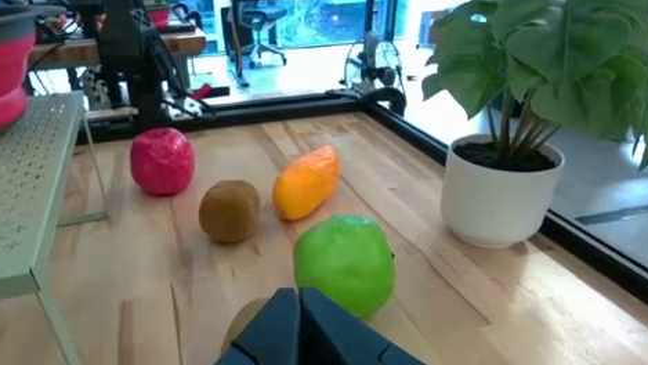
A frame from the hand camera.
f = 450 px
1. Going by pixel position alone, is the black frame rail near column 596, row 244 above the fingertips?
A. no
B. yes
B
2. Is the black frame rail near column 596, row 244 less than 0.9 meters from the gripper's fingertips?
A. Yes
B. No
A
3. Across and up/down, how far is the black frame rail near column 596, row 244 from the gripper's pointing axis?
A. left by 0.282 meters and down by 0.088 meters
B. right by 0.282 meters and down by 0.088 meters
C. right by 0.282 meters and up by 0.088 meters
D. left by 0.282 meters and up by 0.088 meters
B
